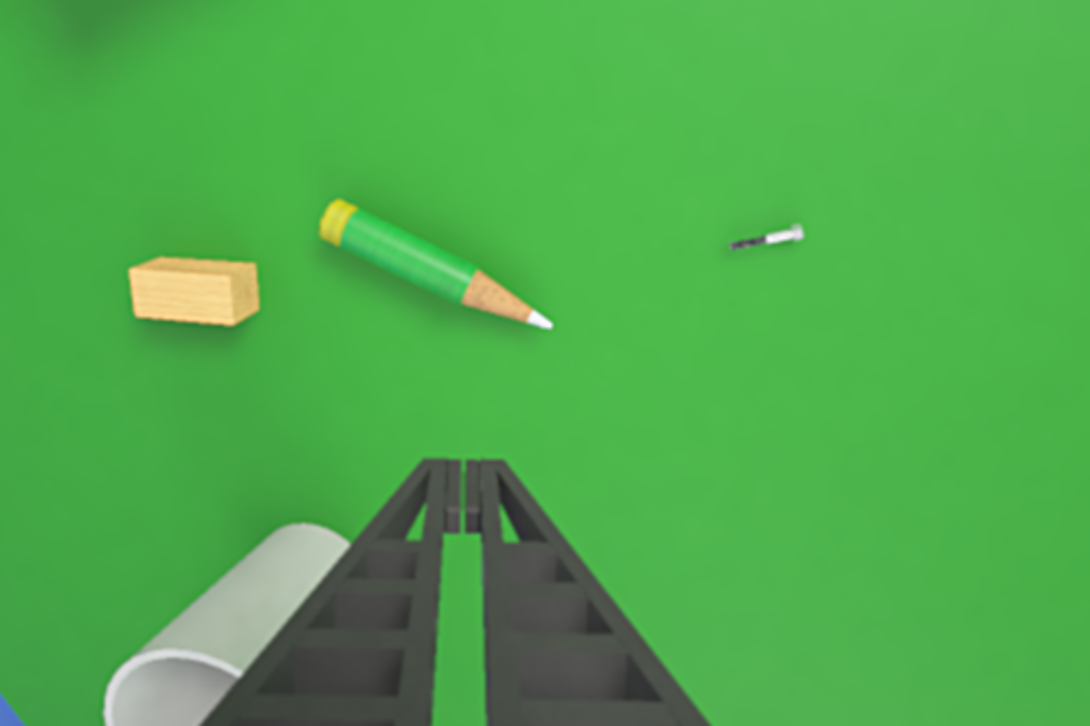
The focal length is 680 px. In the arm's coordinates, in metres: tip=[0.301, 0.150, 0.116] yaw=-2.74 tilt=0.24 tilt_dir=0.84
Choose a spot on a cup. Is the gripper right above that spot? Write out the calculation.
Cup: at (216, 636)
Where the gripper would land: (554, 256)
Error right in the image ≈ -0.102 m
Error up in the image ≈ -0.122 m
Image right, in the arm's axes = (cos(yaw), sin(yaw)) = (cos(-2.74), sin(-2.74)) = (-0.920, -0.391)
Image up, in the arm's axes = (-sin(yaw), cos(yaw)) = (0.391, -0.920)
Move = error right × image right + error up × image up = -0.102 × (-0.920, -0.391) + (-0.122) × (0.391, -0.920) = (0.046, 0.152) m
Goal = tip + move = (0.301, 0.150) + (0.046, 0.152) = (0.347, 0.302) m
Length of the move = √(0.046² + 0.152²) = 0.159 m
Lined up (within 0.02 m)? 0.159 ≥ 0.02, so no
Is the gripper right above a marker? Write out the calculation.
Marker: at (421, 261)
Where the gripper would land: (554, 256)
Error right in the image ≈ -0.046 m
Error up in the image ≈ -0.002 m
Image right, in the arm's axes = (cos(yaw), sin(yaw)) = (cos(-2.74), sin(-2.74)) = (-0.920, -0.391)
Image up, in the arm's axes = (-sin(yaw), cos(yaw)) = (0.391, -0.920)
Move = error right × image right + error up × image up = -0.046 × (-0.920, -0.391) + (-0.002) × (0.391, -0.920) = (0.042, 0.020) m
Goal = tip + move = (0.301, 0.150) + (0.042, 0.020) = (0.343, 0.170) m
Length of the move = √(0.042² + 0.020²) = 0.047 m
Lined up (within 0.02 m)? 0.047 ≥ 0.02, so no
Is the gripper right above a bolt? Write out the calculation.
Bolt: at (791, 233)
Where the gripper would land: (554, 256)
Error right in the image ≈ 0.078 m
Error up in the image ≈ 0.013 m
Image right, in the arm's axes = (cos(yaw), sin(yaw)) = (cos(-2.74), sin(-2.74)) = (-0.920, -0.391)
Image up, in the arm's axes = (-sin(yaw), cos(yaw)) = (0.391, -0.920)
Move = error right × image right + error up × image up = 0.078 × (-0.920, -0.391) + 0.013 × (0.391, -0.920) = (-0.067, -0.042) m
Goal = tip + move = (0.301, 0.150) + (-0.067, -0.042) = (0.234, 0.108) m
Length of the move = √((-0.067)² + (-0.042)²) = 0.079 m
Lined up (within 0.02 m)? 0.079 ≥ 0.02, so no
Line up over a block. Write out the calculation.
Block: at (194, 289)
Where the gripper would land: (554, 256)
Error right in the image ≈ -0.138 m
Error up in the image ≈ -0.018 m
Image right, in the arm's axes = (cos(yaw), sin(yaw)) = (cos(-2.74), sin(-2.74)) = (-0.920, -0.391)
Image up, in the arm's axes = (-sin(yaw), cos(yaw)) = (0.391, -0.920)
Move = error right × image right + error up × image up = -0.138 × (-0.920, -0.391) + (-0.018) × (0.391, -0.920) = (0.120, 0.071) m
Goal = tip + move = (0.301, 0.150) + (0.120, 0.071) = (0.421, 0.221) m
Length of the move = √(0.120² + 0.071²) = 0.139 m
Lined up to begin with (within 0.02 m)? 0.139 ≥ 0.02, so no
